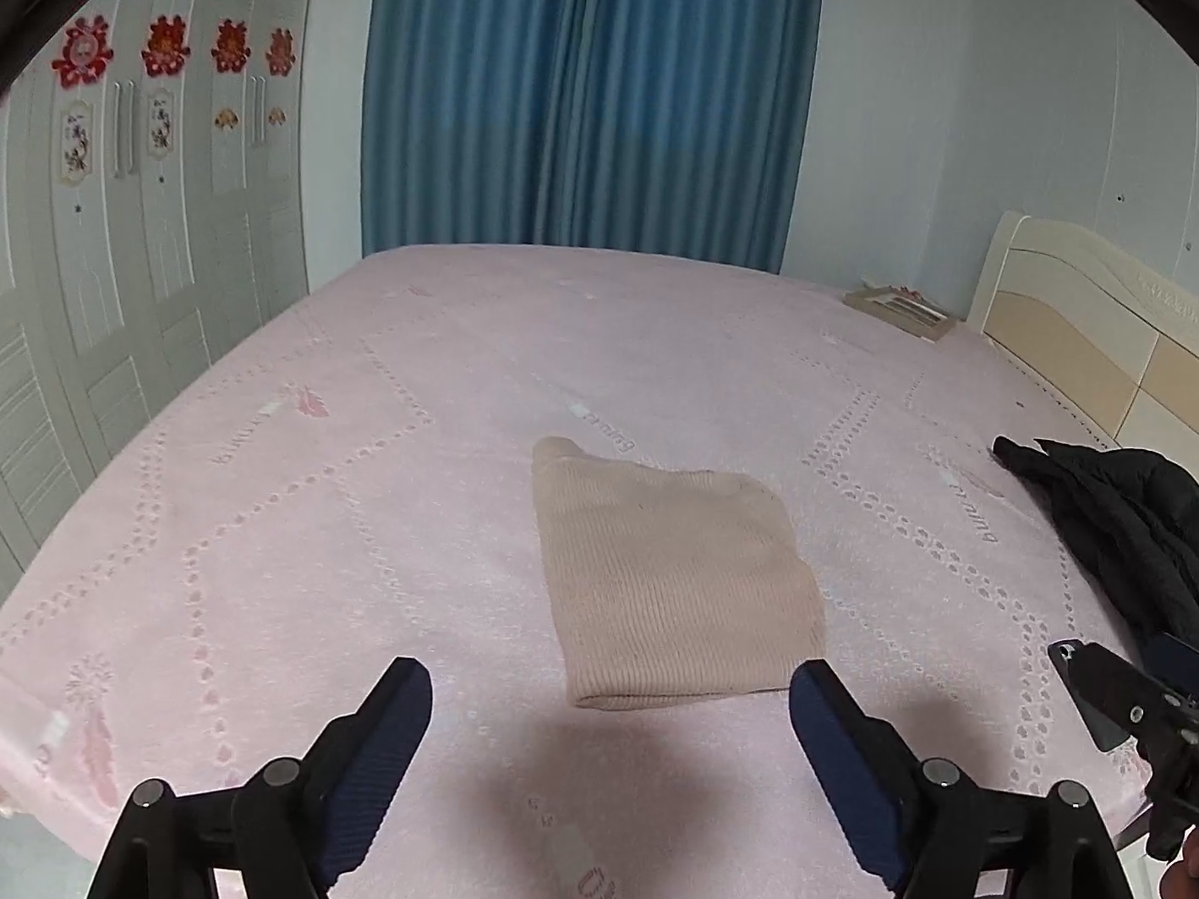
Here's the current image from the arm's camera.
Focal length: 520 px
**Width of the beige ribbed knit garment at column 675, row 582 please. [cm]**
20.4

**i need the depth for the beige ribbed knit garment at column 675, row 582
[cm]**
37.8

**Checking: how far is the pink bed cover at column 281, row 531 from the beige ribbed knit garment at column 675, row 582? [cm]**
38.7

